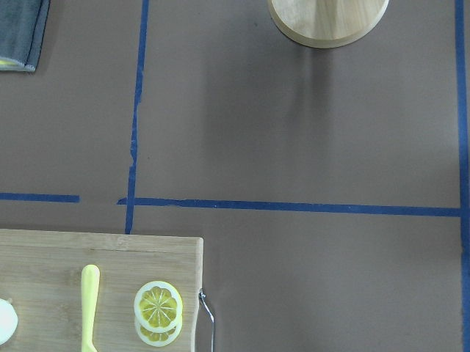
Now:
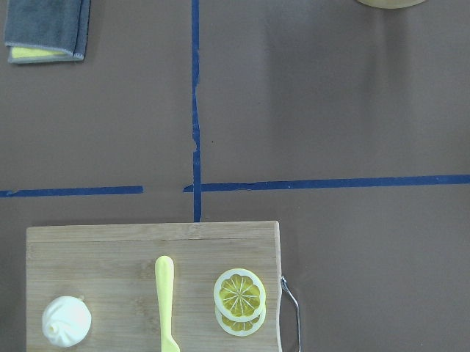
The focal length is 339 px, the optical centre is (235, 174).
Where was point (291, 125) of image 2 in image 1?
[222, 148]
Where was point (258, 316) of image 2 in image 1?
[173, 328]
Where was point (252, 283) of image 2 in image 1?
[171, 296]
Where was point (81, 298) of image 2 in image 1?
[9, 301]
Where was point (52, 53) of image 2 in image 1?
[5, 63]
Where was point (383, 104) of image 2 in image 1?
[306, 135]
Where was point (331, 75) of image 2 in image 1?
[261, 104]
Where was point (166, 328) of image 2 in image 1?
[87, 335]
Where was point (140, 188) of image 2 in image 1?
[77, 197]
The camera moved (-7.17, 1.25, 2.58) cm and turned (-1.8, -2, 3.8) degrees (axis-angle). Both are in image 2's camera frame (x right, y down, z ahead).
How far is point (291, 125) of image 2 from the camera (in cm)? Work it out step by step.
Match in image 1: (222, 148)
Lens distortion: small
With the camera's turn undone = (222, 148) rotated by (1.8, 2, -3.8) degrees = (232, 138)
Parallax in x = 232 - 291 = -59 px
Pixels from centre = 232 - 235 = -3 px
Depth = (focal length × move right - pixels from centre × move ahead) / parallax = (339 × (-7.17) - (-3) × 2.58) / (-59) = (-2430.63 - (-7.74)) / (-59) = -2422.89 / (-59) = 41.1 cm
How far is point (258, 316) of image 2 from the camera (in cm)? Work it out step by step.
Match in image 1: (173, 328)
Lens distortion: small
With the camera's turn undone = (173, 328) rotated by (1.8, 2, -3.8) degrees = (196, 318)
Parallax in x = 196 - 258 = -62 px
Pixels from centre = 196 - 235 = -39 px
Depth = (focal length × move right - pixels from centre × move ahead) / parallax = (339 × (-7.17) - (-39) × 2.58) / (-62) = (-2430.63 - (-100.62)) / (-62) = -2330.01 / (-62) = 37.6 cm
